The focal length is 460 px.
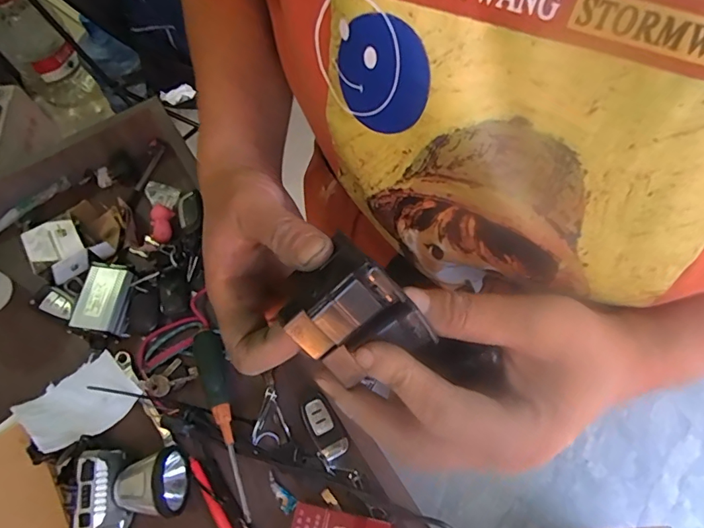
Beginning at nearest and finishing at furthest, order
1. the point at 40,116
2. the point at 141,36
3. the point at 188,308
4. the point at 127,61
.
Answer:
the point at 188,308, the point at 141,36, the point at 40,116, the point at 127,61

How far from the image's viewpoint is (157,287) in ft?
1.880

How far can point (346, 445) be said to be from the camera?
19.43 inches

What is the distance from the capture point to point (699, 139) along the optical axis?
170 mm

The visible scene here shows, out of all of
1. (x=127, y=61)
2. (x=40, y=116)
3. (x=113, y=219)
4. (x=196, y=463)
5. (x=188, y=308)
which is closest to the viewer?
(x=196, y=463)

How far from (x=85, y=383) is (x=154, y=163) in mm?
315

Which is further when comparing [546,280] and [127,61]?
[127,61]

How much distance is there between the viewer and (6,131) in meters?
1.190

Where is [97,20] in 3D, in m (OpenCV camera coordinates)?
(-0.738, -0.704, 1.331)

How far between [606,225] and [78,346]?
574 mm

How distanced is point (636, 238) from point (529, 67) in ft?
0.288

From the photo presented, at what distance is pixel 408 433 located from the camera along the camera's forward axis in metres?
0.206

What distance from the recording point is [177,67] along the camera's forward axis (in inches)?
48.44

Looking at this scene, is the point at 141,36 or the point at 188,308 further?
the point at 141,36

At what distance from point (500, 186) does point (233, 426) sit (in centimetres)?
41.1

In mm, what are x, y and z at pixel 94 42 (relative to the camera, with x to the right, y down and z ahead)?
(-822, -707, 1467)

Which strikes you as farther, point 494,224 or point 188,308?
point 188,308

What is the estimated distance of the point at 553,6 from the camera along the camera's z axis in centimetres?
16.6

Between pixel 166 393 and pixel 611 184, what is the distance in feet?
1.614

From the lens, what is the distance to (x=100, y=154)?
2.118ft

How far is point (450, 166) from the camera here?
8.35 inches

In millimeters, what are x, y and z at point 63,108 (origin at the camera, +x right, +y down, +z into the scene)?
(-1107, -594, 1754)

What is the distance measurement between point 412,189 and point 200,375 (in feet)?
1.306
